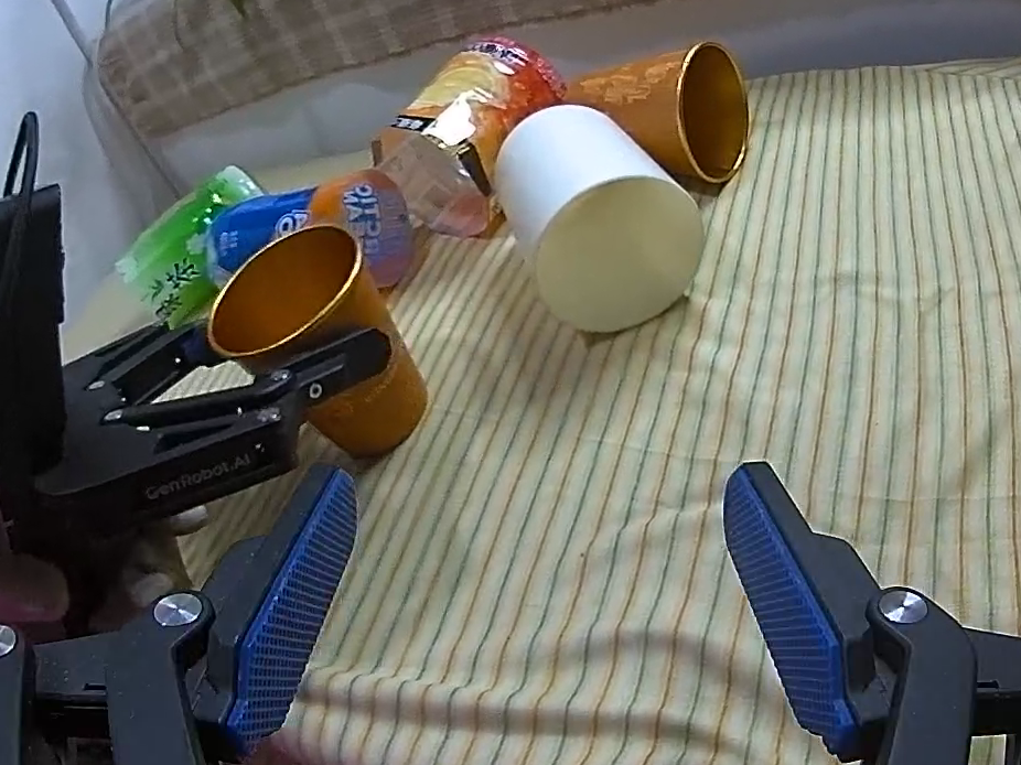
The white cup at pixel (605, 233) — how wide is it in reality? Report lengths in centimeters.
6.5 cm
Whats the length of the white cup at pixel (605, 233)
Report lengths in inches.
4.3 in
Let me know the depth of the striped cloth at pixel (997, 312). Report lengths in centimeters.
22.5 cm
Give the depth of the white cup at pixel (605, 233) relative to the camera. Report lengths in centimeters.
26.4 cm
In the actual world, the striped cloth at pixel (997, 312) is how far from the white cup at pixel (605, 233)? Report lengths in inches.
6.4 in
